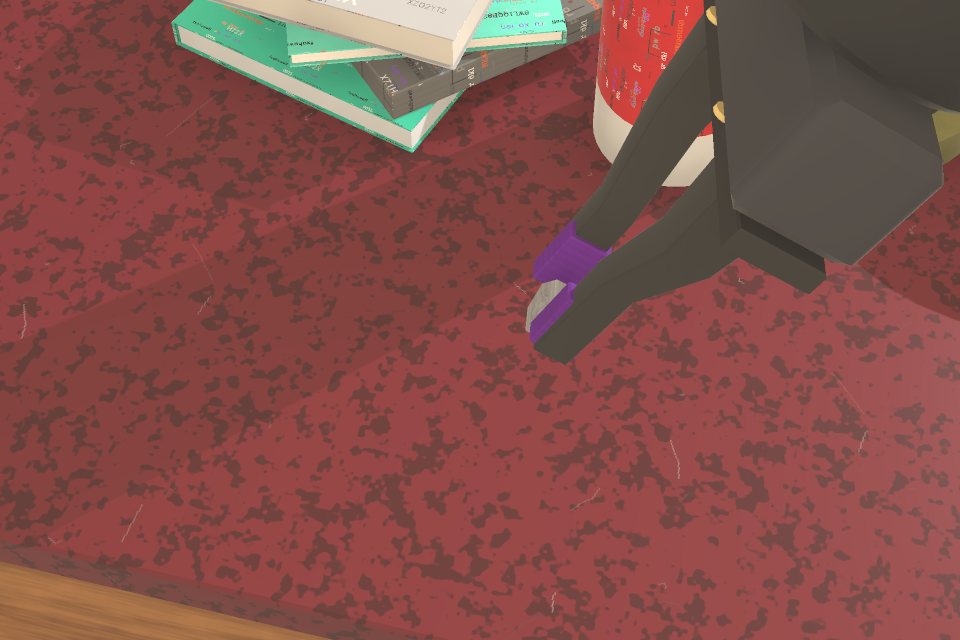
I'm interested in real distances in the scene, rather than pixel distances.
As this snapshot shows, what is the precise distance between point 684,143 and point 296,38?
528 millimetres

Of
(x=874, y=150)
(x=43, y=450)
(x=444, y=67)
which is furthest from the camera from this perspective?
(x=444, y=67)

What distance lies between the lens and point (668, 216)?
325 mm

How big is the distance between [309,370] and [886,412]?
0.289 m

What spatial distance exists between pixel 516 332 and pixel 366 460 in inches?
4.17

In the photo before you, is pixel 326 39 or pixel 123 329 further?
pixel 326 39

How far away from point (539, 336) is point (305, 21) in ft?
1.750

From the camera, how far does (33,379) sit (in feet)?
2.570

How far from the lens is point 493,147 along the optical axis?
0.872m

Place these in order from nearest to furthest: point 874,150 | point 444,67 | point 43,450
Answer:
point 874,150 → point 43,450 → point 444,67

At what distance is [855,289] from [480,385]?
0.674 ft

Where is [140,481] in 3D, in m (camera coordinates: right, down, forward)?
(-0.164, 0.078, 0.749)

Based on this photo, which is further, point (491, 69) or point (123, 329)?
point (491, 69)

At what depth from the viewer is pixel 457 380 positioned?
78.2cm

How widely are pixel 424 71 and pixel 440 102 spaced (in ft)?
0.098

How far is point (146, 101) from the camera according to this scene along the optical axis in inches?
35.17

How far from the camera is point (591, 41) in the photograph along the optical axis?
3.020 ft

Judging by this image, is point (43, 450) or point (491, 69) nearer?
point (43, 450)

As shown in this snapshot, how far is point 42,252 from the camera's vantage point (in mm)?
830

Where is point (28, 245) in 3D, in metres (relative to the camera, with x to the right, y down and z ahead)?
(-0.242, -0.040, 0.833)

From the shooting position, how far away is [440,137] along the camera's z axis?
2.877ft

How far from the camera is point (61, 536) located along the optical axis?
0.732 m

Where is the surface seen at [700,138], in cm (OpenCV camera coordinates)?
(11.7, -9.6, 82.5)
